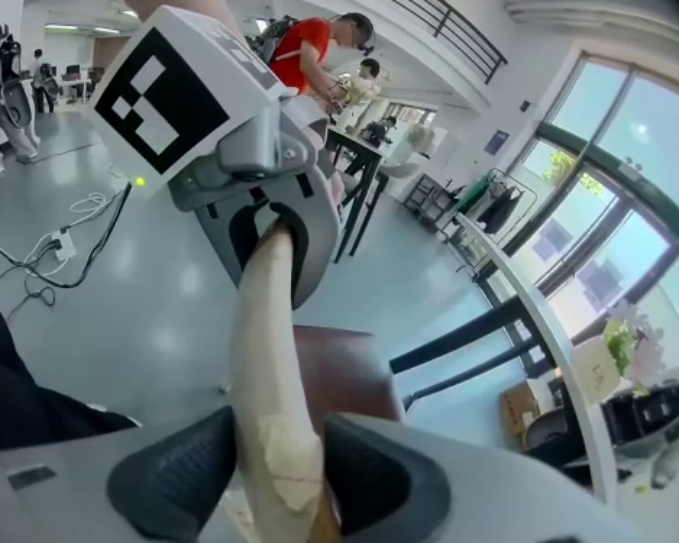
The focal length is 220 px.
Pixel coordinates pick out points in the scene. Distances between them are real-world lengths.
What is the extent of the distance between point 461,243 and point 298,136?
4.248m

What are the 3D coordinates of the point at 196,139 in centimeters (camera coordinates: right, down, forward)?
(-5.8, -6.1, 7.7)

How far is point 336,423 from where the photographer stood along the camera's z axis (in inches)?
3.39

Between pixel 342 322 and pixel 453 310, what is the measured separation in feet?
4.938

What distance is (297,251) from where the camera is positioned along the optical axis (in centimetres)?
14.5

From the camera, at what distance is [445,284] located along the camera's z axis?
2.532 metres

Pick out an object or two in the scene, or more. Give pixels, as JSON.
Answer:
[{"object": "windows", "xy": [644, 184]}]

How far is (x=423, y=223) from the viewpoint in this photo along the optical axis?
417.5 cm

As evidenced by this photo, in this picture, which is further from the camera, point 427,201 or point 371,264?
point 427,201

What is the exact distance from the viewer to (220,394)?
1.859 ft

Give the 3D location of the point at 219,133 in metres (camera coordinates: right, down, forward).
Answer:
(-0.047, -0.061, 0.078)

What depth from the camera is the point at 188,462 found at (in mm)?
46

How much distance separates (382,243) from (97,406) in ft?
7.932

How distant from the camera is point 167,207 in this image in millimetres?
1069

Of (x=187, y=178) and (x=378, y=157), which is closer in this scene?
(x=187, y=178)

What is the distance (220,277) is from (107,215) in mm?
785

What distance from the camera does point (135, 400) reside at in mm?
387

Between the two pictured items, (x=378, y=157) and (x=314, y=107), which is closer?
(x=314, y=107)
